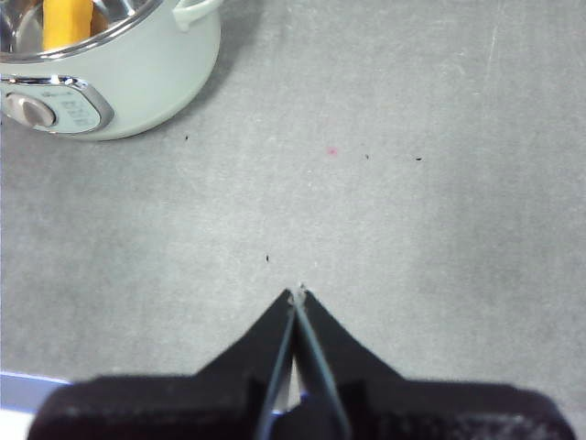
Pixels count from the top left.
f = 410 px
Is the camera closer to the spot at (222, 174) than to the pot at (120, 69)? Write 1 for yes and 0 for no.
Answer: 0
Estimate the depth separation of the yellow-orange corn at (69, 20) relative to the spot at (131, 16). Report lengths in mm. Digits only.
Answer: 61
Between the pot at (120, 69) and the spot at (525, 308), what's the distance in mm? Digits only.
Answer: 407
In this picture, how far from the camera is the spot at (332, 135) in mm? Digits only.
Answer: 441
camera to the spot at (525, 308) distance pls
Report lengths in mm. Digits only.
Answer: 366
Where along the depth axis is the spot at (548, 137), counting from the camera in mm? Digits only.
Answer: 425
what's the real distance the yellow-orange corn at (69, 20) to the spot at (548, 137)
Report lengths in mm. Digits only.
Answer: 485
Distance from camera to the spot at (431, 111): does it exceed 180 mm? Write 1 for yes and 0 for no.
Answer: 1
